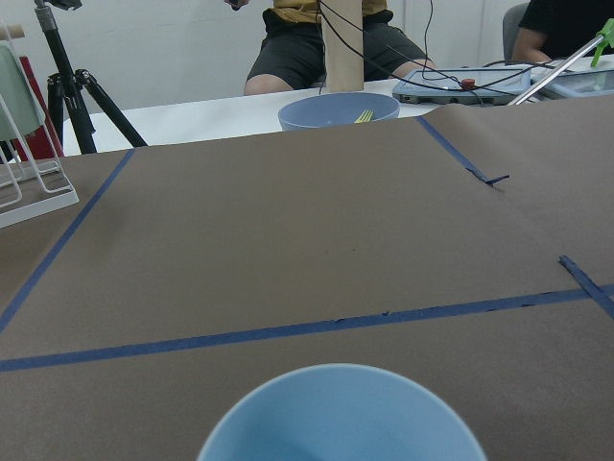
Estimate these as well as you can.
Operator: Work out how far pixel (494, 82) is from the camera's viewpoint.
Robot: The depth is 100.1 cm.
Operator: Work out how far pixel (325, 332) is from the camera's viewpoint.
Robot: The depth is 27.8 cm.
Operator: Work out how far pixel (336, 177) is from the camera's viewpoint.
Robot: The depth is 47.6 cm.
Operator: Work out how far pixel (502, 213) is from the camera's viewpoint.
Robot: The depth is 38.0 cm.
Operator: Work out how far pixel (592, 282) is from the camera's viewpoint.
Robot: The depth is 29.4 cm.
